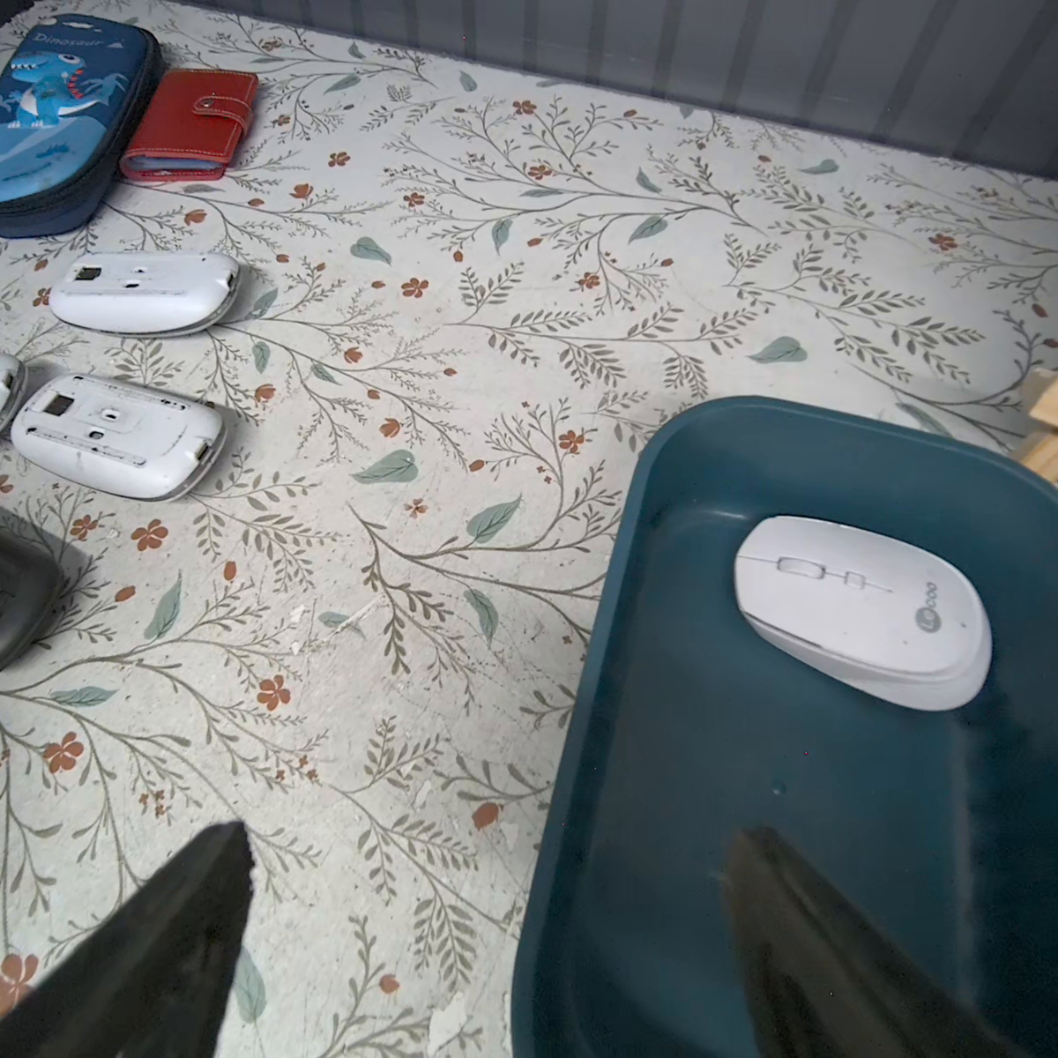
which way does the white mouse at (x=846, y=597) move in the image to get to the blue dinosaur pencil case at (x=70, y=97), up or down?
up
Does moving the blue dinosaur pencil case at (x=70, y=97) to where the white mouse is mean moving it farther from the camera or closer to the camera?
closer
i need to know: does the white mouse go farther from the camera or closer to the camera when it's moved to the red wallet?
farther
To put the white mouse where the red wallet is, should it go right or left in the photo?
left
